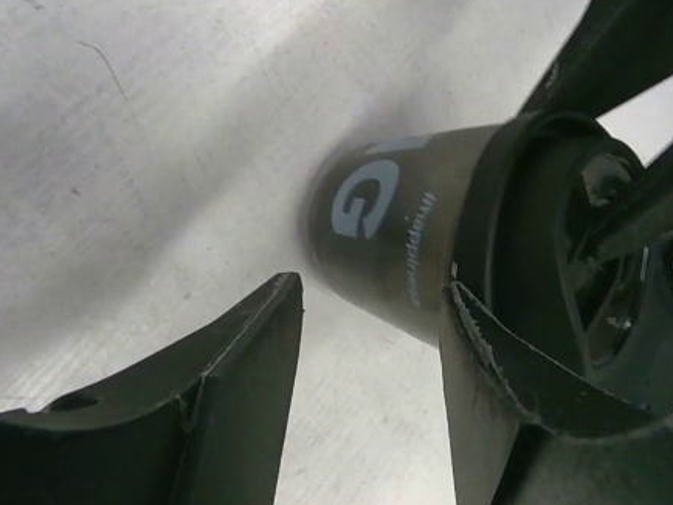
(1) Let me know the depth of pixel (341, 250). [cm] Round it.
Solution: In camera coordinates, pixel (341, 250) has a depth of 21 centimeters.
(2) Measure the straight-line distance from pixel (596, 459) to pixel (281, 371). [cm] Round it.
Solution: The Euclidean distance from pixel (596, 459) to pixel (281, 371) measures 9 centimeters.
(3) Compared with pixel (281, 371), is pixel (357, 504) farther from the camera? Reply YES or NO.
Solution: YES
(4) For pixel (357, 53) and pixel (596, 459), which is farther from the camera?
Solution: Between pixel (357, 53) and pixel (596, 459), the greater distance from the camera belongs to pixel (357, 53).
